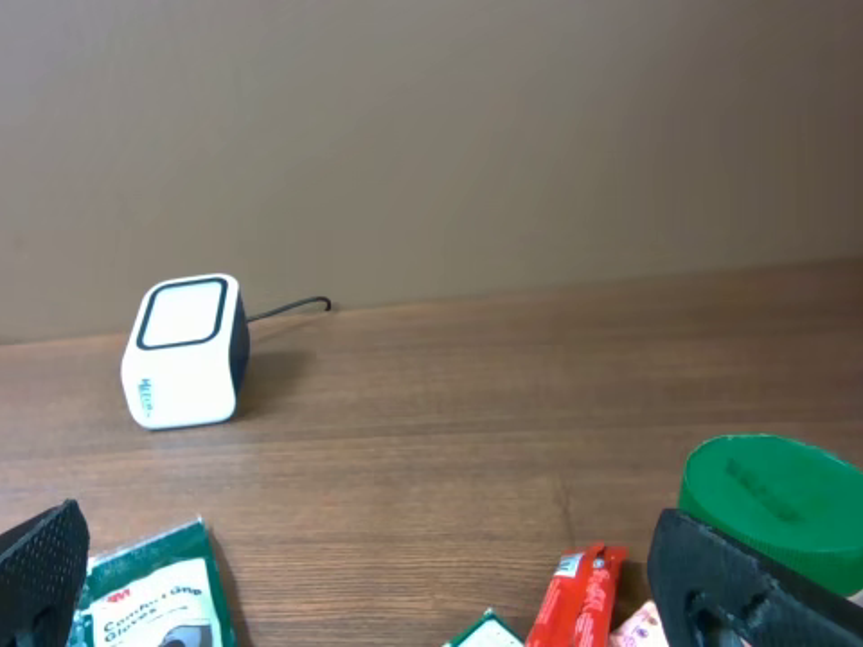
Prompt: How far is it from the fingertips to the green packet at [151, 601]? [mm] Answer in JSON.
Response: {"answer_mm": 249}

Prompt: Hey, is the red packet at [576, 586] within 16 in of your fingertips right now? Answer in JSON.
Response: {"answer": true}

